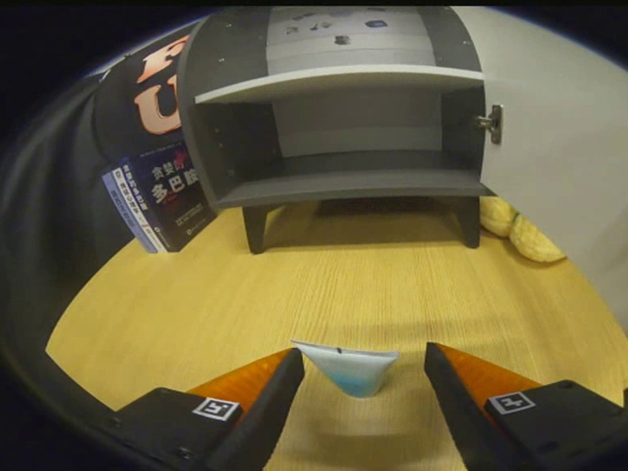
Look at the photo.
> How far do you reckon the yellow wooden table @ (355, 303) is from pixel (321, 229)?
A) 0.188 metres
B) 0.035 metres
C) 0.107 metres
D) 0.061 metres
A) 0.188 metres
> How much farther from the viewer is pixel (163, 247) than the yellow wooden table @ (355, 303)?
A) 0.101 metres
B) 0.370 metres
C) 0.193 metres
C) 0.193 metres
> Depth reading at pixel (330, 384)?
A) 0.195 metres
B) 0.297 metres
C) 0.084 metres
D) 0.128 metres
A) 0.195 metres
> Please determine how far apart pixel (163, 247) and pixel (330, 384) are.
A) 1.061 metres
B) 0.443 metres
C) 0.686 metres
B) 0.443 metres
